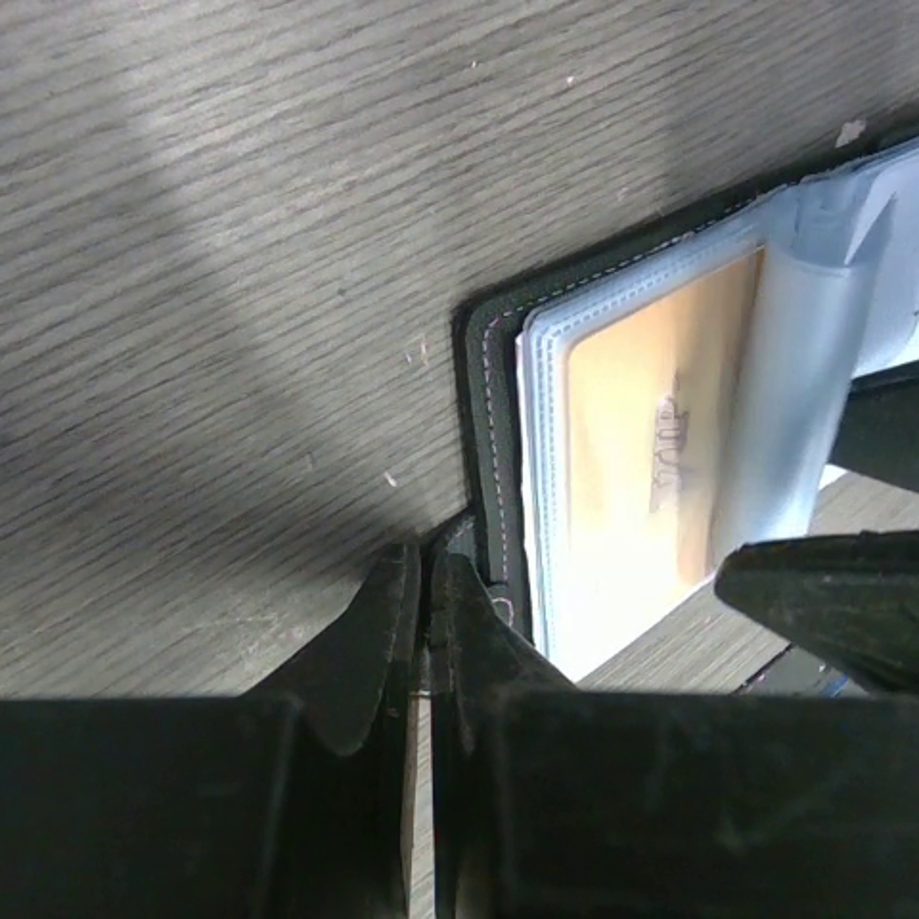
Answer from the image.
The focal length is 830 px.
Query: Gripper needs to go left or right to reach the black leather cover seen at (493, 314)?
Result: right
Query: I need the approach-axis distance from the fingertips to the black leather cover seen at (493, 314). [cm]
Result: 1.9
